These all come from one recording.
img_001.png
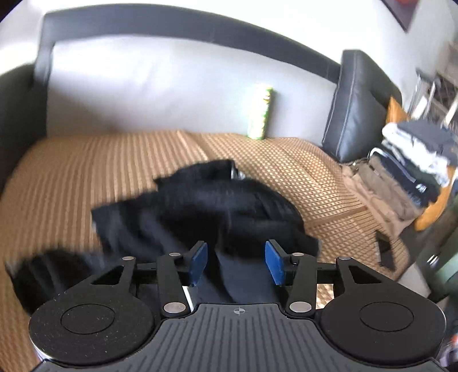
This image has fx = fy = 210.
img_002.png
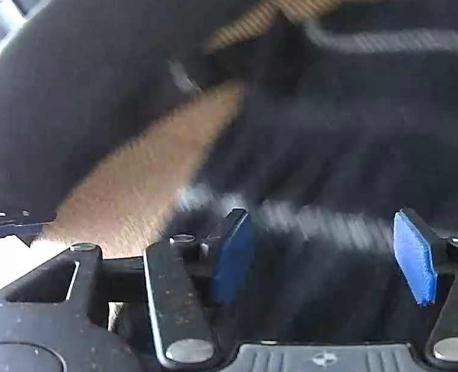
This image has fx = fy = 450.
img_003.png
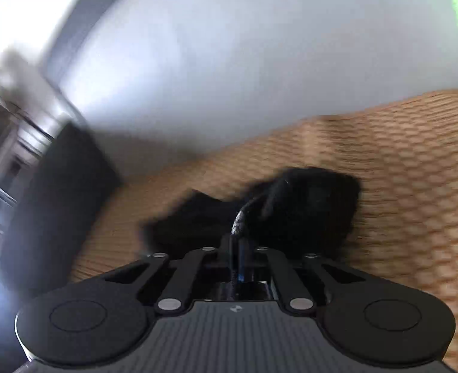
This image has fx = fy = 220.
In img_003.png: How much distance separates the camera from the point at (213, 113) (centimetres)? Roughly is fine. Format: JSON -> {"estimate_cm": 39}
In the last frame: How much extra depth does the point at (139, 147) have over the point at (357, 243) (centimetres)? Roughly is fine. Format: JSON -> {"estimate_cm": 34}
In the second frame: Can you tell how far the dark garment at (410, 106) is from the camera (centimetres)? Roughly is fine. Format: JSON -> {"estimate_cm": 41}
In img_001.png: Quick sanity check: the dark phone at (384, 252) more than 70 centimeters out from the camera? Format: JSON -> {"estimate": false}
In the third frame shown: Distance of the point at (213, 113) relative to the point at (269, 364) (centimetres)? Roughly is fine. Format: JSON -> {"estimate_cm": 40}
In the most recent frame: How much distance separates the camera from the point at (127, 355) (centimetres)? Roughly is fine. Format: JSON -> {"estimate_cm": 4}
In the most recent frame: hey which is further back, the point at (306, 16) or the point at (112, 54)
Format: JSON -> {"estimate": "point at (112, 54)"}
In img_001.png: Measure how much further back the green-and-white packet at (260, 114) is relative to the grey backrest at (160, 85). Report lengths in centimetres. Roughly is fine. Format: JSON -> {"estimate_cm": 16}
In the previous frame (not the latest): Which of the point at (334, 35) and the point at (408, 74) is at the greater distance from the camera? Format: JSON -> {"estimate": "point at (334, 35)"}
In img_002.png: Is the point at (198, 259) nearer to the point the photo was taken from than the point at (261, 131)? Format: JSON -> {"estimate": true}
